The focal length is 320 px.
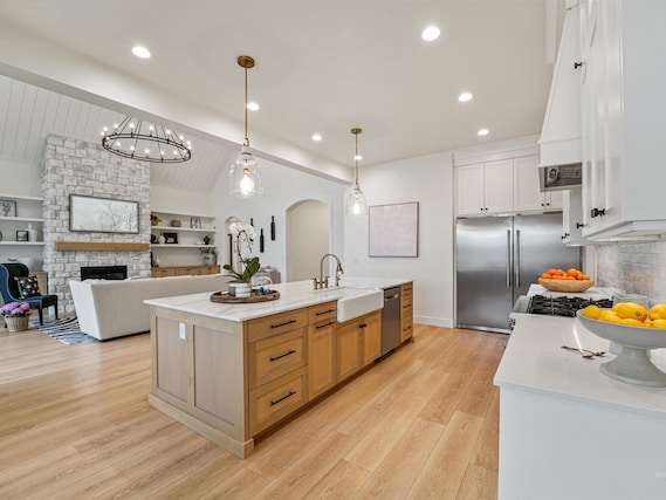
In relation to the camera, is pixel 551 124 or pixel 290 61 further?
pixel 290 61

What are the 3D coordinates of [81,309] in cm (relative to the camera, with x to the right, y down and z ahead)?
(-351, 83, 450)

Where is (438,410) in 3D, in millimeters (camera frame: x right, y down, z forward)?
(822, 1250, 2476)

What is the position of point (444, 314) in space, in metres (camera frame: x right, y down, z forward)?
(1.78, 1.03, 5.07)

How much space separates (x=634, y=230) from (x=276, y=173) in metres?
7.13

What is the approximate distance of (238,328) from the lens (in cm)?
191

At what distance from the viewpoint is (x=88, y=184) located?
21.2 feet

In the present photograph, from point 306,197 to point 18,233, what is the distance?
539cm

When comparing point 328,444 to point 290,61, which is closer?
point 328,444

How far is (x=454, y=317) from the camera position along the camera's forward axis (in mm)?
4998

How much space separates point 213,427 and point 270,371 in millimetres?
515

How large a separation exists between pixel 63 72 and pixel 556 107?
3.31 metres

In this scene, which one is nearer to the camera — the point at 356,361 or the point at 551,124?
the point at 551,124

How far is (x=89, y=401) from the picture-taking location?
263 cm

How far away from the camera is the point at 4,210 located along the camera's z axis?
5.85 metres

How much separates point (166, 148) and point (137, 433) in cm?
678

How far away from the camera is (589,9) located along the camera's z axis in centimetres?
124

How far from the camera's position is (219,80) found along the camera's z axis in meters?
2.86

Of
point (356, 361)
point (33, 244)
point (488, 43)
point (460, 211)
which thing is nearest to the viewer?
point (488, 43)

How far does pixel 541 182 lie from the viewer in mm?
2035

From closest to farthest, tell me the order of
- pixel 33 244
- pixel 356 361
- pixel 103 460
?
1. pixel 103 460
2. pixel 356 361
3. pixel 33 244

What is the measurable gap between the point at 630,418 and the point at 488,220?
419 centimetres

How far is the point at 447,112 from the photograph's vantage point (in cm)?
364
